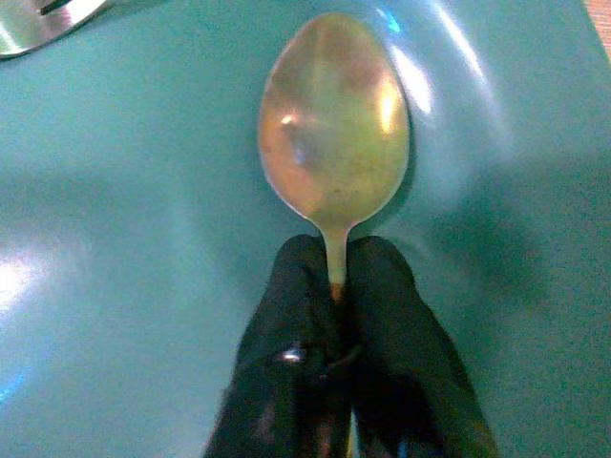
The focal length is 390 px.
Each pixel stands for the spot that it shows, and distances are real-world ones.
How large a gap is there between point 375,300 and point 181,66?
0.074m

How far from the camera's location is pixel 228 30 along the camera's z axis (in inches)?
3.85

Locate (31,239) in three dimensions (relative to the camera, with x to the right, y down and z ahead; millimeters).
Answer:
(-65, 3, 91)

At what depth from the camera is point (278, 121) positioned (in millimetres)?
93

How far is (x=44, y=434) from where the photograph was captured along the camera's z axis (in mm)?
88

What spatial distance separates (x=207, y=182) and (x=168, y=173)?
1.0 cm

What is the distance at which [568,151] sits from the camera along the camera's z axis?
8.8 centimetres

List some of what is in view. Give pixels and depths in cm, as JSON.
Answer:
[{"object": "spoon", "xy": [334, 125], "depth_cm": 9.0}]

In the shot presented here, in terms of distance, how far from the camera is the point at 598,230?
0.288ft

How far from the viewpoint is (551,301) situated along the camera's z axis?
9.0 cm

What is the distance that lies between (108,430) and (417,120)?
4.19 inches

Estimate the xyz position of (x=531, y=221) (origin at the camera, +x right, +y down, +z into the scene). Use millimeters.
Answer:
(53, -1, 89)

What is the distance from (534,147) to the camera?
0.088 meters

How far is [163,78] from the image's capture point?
0.318 ft

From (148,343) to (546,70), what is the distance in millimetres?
115
